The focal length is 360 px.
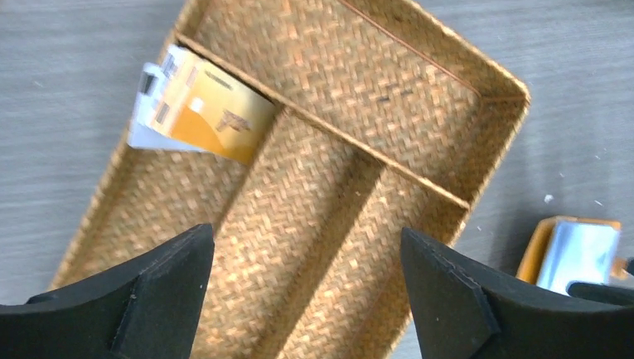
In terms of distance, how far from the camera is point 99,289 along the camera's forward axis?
7.7 centimetres

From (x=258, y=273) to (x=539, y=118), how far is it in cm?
31.0

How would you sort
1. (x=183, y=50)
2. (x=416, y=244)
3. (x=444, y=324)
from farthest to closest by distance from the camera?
(x=183, y=50), (x=416, y=244), (x=444, y=324)

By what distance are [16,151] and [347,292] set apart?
29.9cm

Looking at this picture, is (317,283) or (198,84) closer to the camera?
(198,84)

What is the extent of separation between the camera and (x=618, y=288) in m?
0.281

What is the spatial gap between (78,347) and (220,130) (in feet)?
0.670

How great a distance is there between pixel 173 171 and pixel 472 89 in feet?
0.900

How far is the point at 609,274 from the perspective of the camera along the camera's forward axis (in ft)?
1.308

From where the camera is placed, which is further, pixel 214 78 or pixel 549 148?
pixel 549 148

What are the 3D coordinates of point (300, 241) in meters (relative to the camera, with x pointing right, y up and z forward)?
(-0.015, -0.056, 0.323)

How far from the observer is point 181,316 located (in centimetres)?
11.1

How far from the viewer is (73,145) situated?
27.4 centimetres

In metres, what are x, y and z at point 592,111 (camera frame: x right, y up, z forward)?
(0.280, 0.069, 0.366)

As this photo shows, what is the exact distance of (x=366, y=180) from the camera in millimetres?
304

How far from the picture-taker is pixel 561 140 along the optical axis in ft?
1.194

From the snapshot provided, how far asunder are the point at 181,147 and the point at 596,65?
0.397 meters

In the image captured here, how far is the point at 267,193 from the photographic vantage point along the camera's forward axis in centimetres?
31.0

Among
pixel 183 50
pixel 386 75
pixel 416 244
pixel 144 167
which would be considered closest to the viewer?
pixel 416 244

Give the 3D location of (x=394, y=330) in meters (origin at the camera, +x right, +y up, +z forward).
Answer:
(0.064, -0.127, 0.298)

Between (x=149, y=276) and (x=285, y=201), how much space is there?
0.226 meters

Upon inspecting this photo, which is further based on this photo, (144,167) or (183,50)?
(144,167)

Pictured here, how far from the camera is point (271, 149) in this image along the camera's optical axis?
30.4cm
